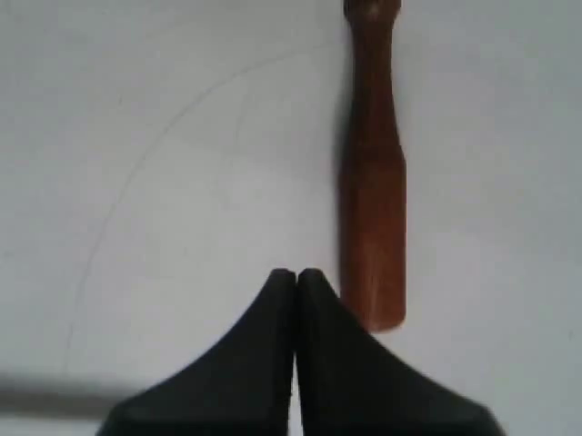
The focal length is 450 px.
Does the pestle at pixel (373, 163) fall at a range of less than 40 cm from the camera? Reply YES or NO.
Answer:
YES.
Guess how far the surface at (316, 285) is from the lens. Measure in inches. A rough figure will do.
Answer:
4
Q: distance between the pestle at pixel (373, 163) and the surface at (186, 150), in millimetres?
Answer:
83
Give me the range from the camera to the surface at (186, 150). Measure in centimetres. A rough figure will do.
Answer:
20
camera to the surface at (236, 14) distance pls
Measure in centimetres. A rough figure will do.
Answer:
20
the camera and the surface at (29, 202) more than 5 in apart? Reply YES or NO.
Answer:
YES.
